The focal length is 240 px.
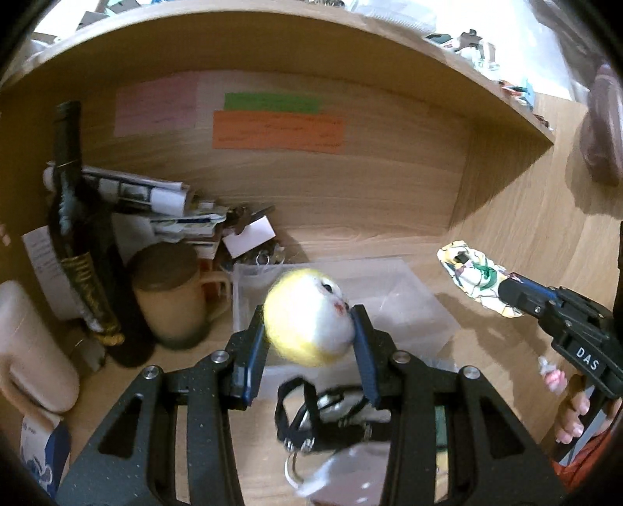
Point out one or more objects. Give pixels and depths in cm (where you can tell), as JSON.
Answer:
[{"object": "black studded pouch", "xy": [331, 417]}, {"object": "grey-white cloth", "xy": [343, 475]}, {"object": "clear plastic bin", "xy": [413, 308]}, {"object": "beige mug", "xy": [171, 296], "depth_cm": 20.9}, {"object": "cream foam roller", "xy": [31, 346]}, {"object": "dark wine bottle", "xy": [78, 241]}]

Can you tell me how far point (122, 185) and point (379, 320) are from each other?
385 millimetres

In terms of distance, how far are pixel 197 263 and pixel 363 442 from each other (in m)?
0.238

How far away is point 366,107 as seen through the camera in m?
0.340

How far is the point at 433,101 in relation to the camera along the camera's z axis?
12.46 inches

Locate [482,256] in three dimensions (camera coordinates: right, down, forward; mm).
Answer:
(137, 4, 157)

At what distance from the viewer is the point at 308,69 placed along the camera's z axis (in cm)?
26.2

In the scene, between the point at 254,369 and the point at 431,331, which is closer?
the point at 254,369

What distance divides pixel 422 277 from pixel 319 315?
17.08 inches

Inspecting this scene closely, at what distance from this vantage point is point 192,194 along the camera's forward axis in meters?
0.316

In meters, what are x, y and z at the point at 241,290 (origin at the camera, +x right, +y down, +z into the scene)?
(-0.088, 0.049, 0.291)

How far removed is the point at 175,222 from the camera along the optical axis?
0.248 m

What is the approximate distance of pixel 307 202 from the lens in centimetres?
40.8

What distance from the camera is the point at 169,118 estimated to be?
27.2 cm

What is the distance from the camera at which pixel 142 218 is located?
0.707 feet

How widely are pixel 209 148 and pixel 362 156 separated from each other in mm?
254

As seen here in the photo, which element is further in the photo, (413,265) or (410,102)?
(413,265)

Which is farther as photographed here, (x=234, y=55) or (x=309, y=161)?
(x=309, y=161)
